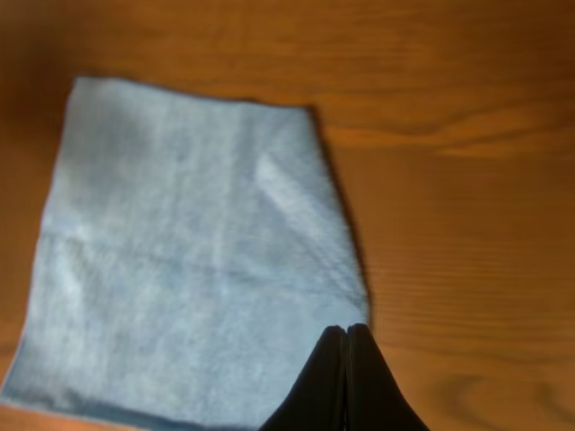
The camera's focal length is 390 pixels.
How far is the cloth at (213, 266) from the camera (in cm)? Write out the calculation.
Real span ≈ 29.7 cm
Edges: (40, 238), (364, 292)
Span in pixels = sqrt((364 - 40)^2 + (292 - 238)^2) = 328 px
Depth = focal length * real span / span in pixels = 390 * 29.7 / 328 = 35.3 cm
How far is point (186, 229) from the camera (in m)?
0.337
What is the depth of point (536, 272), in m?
0.314
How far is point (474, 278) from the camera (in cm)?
31.8
